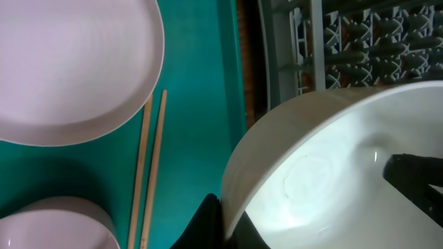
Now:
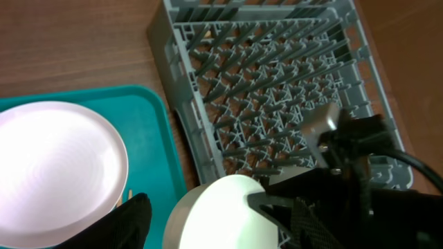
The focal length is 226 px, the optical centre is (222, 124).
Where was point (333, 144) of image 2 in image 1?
moved
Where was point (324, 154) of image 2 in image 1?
moved
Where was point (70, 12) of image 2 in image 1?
out of view
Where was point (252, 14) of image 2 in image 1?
out of view
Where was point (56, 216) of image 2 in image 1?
[67, 105]
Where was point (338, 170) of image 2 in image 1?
moved
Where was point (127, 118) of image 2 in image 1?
out of view
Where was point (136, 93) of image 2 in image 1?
out of view
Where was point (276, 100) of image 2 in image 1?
out of view
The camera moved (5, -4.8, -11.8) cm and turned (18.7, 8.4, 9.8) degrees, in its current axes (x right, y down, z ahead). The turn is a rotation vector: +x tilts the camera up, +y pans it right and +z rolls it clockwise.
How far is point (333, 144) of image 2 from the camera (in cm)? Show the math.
In image 1: it moved, so can't triangulate
Depth ~ 15.0 cm
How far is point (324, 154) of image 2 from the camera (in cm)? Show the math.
In image 1: it moved, so can't triangulate
Depth ~ 15.7 cm
